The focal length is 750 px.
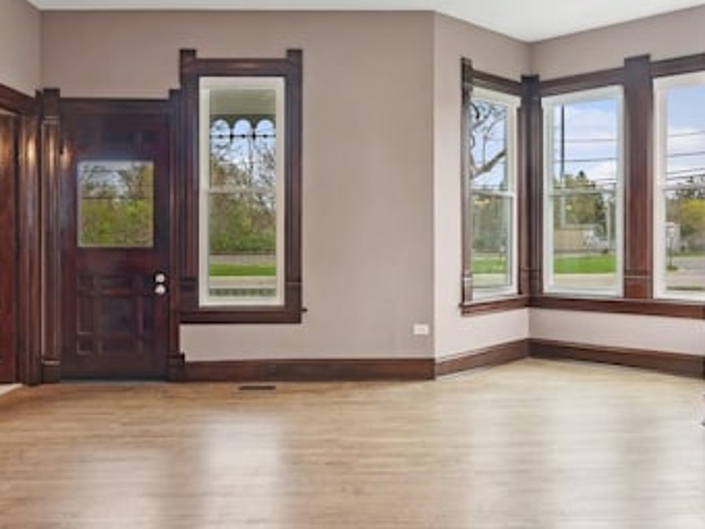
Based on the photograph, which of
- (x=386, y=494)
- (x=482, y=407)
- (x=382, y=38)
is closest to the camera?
(x=386, y=494)

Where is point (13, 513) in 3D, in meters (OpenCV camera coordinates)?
(-1.52, 1.12, 3.45)

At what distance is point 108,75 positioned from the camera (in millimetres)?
6505

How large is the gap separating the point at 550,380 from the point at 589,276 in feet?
4.57

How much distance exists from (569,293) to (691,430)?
9.07 ft

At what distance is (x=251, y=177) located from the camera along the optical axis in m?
6.57

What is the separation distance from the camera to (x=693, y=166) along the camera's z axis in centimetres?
653

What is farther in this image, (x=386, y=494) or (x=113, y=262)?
(x=113, y=262)

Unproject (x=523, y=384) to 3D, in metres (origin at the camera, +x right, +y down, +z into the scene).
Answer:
(1.43, 1.00, 6.24)

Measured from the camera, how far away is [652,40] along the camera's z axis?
6687mm

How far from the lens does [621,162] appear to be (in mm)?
6993

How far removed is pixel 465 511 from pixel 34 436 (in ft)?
9.43

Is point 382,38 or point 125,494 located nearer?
point 125,494

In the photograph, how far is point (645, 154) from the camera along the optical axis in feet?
22.3

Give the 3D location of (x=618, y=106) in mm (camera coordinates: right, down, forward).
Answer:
(2541, -1504, 7017)

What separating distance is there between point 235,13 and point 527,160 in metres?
3.20

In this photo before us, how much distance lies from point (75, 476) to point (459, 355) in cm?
369

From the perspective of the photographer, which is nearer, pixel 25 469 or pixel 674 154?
pixel 25 469

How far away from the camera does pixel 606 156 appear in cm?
715

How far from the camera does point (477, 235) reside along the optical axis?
23.4ft

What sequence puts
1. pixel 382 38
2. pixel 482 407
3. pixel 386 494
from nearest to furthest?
pixel 386 494 → pixel 482 407 → pixel 382 38

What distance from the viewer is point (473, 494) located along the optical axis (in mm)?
3590

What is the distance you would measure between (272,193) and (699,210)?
12.4 feet
